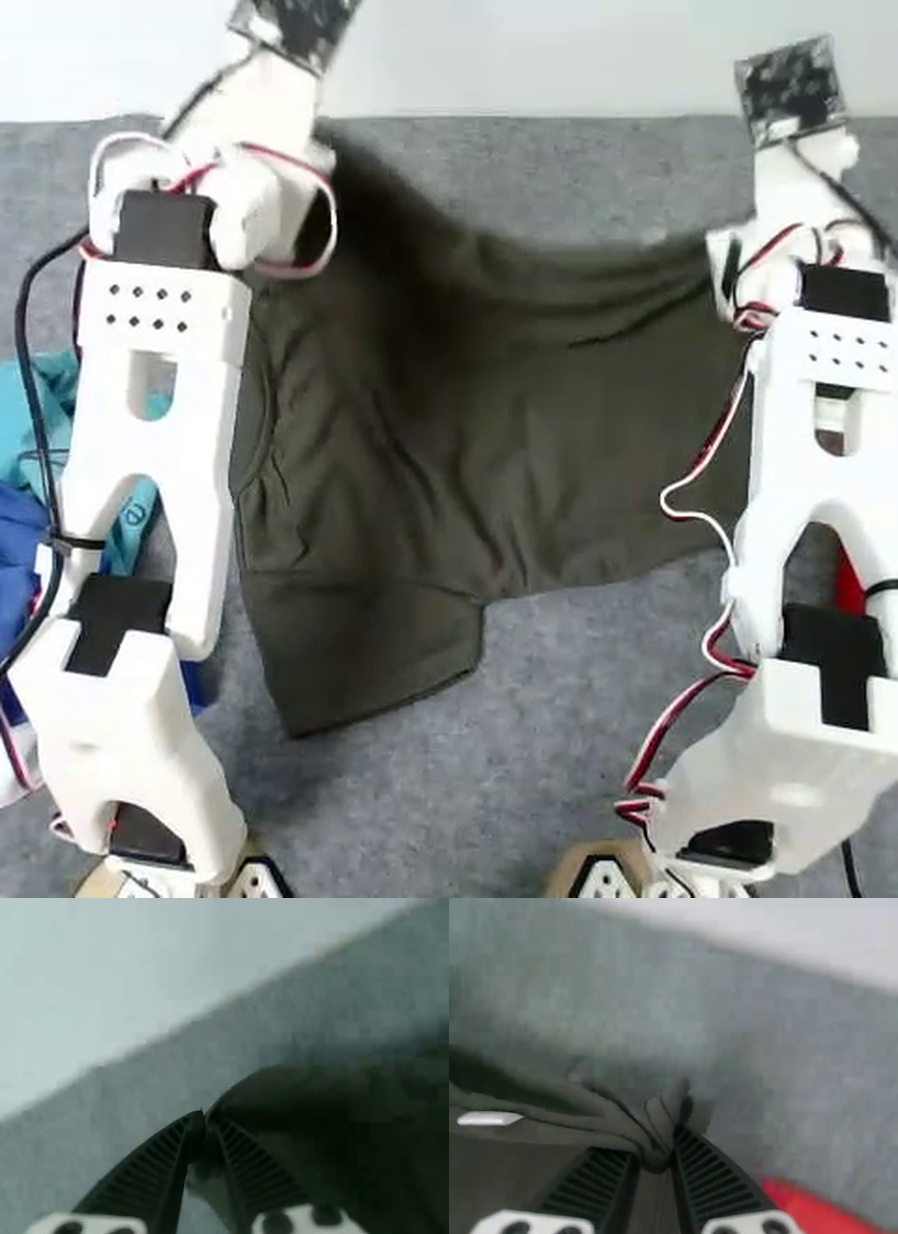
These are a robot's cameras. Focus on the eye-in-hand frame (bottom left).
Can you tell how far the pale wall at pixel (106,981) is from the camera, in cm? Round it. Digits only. 32
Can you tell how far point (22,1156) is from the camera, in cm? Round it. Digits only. 36
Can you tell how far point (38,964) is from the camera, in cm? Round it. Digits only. 29
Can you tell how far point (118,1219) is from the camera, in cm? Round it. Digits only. 7
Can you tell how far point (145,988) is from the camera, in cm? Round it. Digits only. 34
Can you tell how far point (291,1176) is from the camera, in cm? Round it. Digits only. 9
